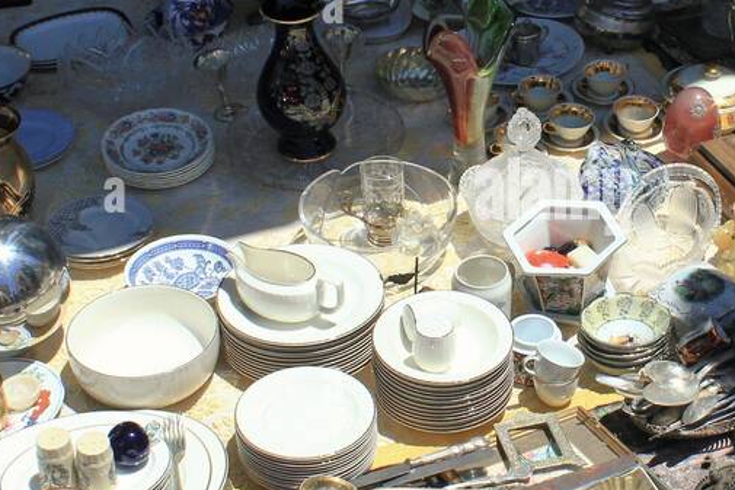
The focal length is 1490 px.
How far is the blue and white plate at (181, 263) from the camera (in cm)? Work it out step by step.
Edge pixels: (132, 255), (233, 272)
Real span ~ 29.0 cm
Span in pixels = sqrt((233 - 132)**2 + (272 - 255)**2) = 102 px
Distance = focal length * real span / span in pixels = 1490 * 29.0 / 102 = 423.6 cm
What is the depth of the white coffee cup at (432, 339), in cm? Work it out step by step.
Edge pixels: (429, 307), (429, 372)
Real span ~ 16.2 cm
Span in pixels = 372 - 307 = 65 px
Distance = focal length * real span / span in pixels = 1490 * 16.2 / 65 = 371.4 cm
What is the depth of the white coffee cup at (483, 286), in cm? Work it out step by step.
Edge pixels: (455, 267), (513, 296)
Real span ~ 17.7 cm
Span in pixels = sqrt((513 - 455)**2 + (296 - 267)**2) = 65 px
Distance = focal length * real span / span in pixels = 1490 * 17.7 / 65 = 405.7 cm
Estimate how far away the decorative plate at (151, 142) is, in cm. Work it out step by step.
Edge pixels: (101, 147), (213, 147)
Real span ~ 35.2 cm
Span in pixels = 213 - 101 = 112 px
Distance = focal length * real span / span in pixels = 1490 * 35.2 / 112 = 468.3 cm
